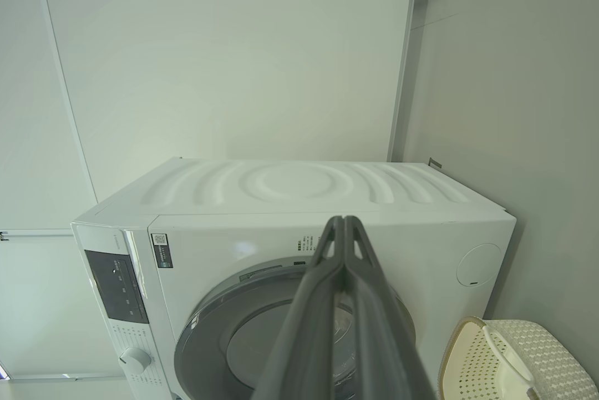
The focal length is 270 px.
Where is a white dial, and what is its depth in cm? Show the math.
Position in the image: (136, 360)
Opposite edges: (123, 351), (145, 368)
Span in the image = sqrt((145 - 123)^2 + (368 - 351)^2) = 28 px
True span ≈ 5.6 cm
Distance from the camera = focal length * true span / span in the image = 270 * 5.6 / 28 = 54.0 cm
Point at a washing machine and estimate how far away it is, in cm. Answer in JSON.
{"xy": [197, 242], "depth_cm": 45.9}
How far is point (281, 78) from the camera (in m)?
0.948
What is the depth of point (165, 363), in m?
0.576
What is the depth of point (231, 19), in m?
0.862
